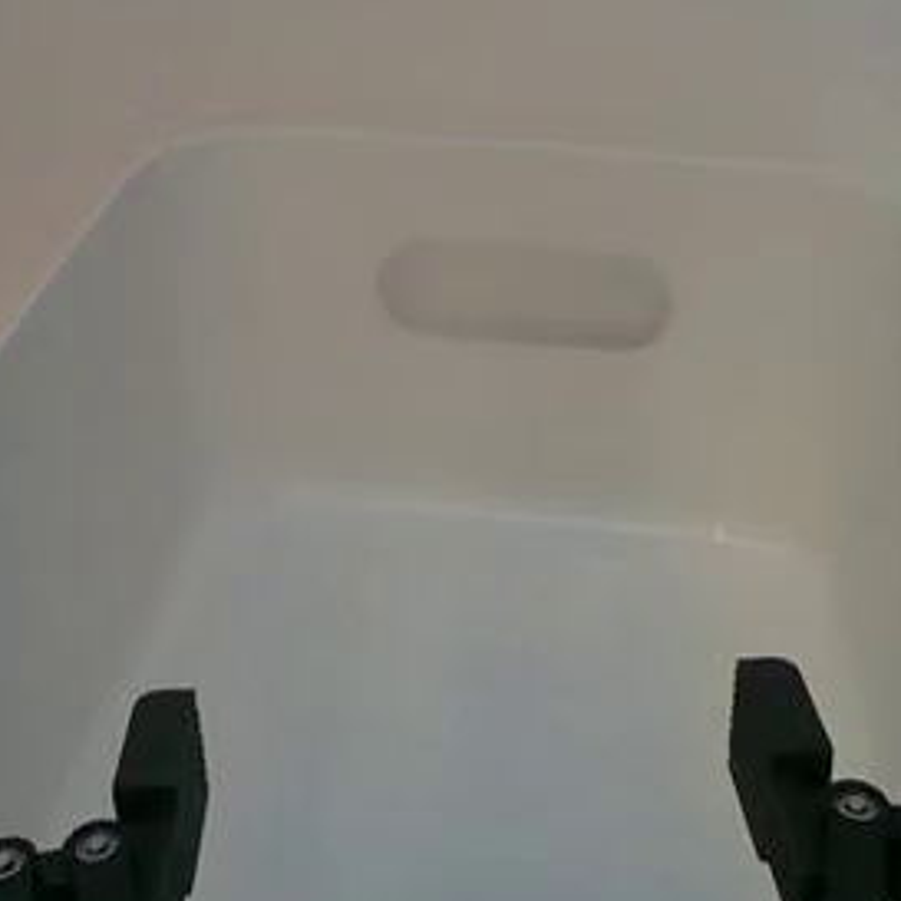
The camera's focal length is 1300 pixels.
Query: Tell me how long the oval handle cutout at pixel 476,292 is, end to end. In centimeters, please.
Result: 7.6 centimeters
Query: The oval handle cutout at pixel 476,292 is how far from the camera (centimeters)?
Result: 34.4 centimeters
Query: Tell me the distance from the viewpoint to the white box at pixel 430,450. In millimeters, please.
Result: 369 millimeters
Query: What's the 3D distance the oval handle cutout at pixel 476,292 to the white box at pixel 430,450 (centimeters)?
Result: 5.3 centimeters
